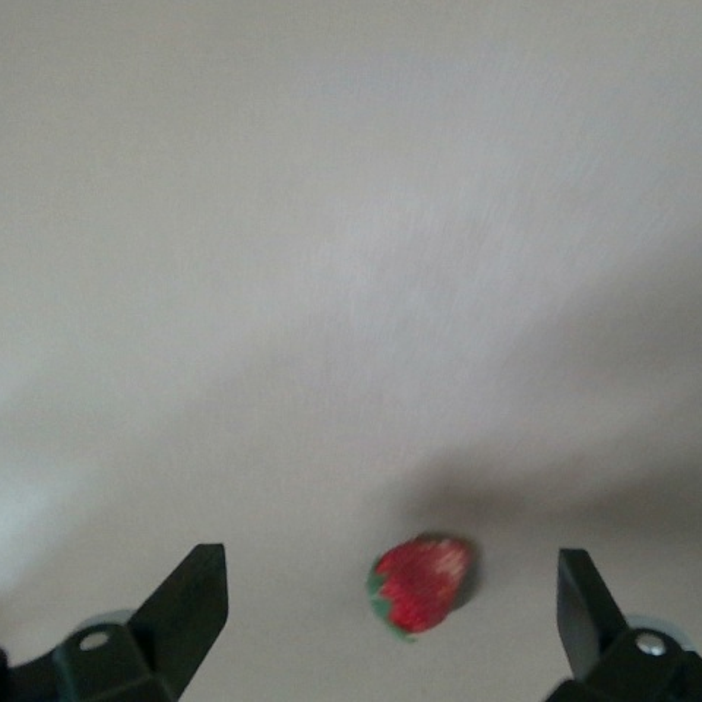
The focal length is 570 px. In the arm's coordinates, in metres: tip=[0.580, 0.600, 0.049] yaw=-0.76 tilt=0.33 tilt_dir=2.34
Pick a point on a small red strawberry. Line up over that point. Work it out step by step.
Small red strawberry: at (419, 581)
Going straight down, the gripper lands at: (449, 497)
Gap right in the picture: about -0.006 m
Gap up in the picture: about -0.025 m
Picture right, in the arm's axes = (cos(yaw), sin(yaw)) = (cos(-0.76), sin(-0.76)) = (0.725, -0.689)
Picture up, in the arm's axes = (-sin(yaw), cos(yaw)) = (0.689, 0.725)
Move = gap right * picture right + gap up * picture up = -0.006 * (0.725, -0.689) + (-0.025) * (0.689, 0.725) = (-0.022, -0.014) m
Goal = tip + move = (0.580, 0.600) + (-0.022, -0.014) = (0.558, 0.586) m
Length of the move = sqrt((-0.022)^2 + (-0.014)^2) = 0.026 m
Lined up before the move (within 0.02 m)? 0.026 >= 0.02, so no
